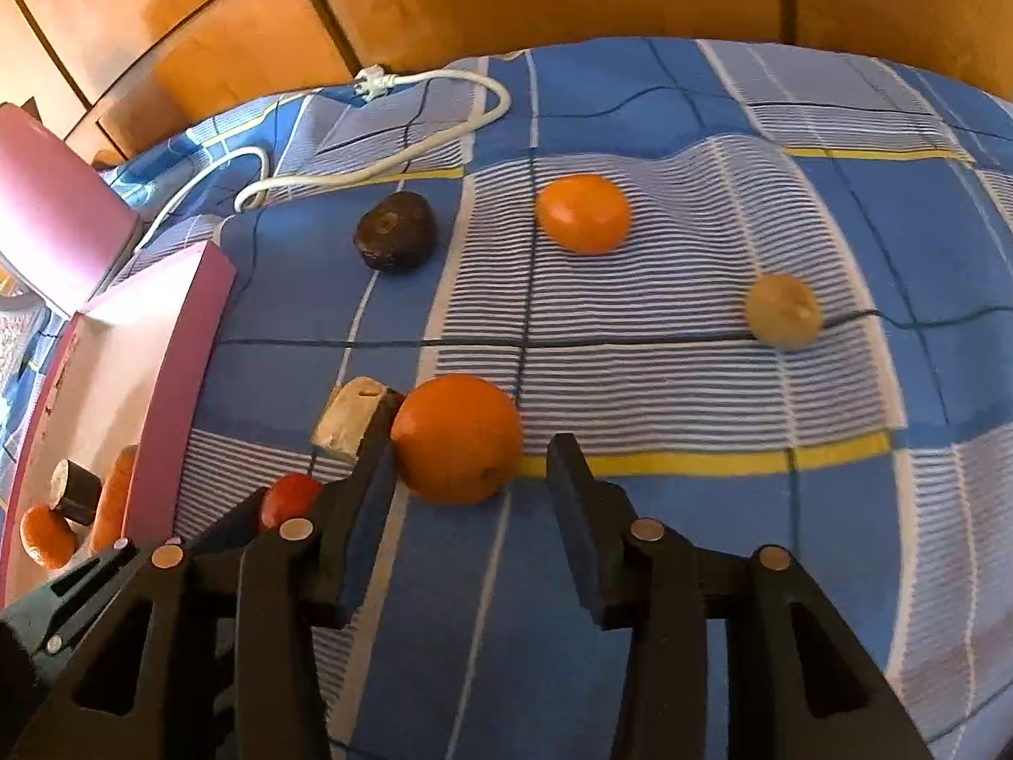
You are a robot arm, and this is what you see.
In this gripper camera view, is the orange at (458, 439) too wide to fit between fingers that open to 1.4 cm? Yes
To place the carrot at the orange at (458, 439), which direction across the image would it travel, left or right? right
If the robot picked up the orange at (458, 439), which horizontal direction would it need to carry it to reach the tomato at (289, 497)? left
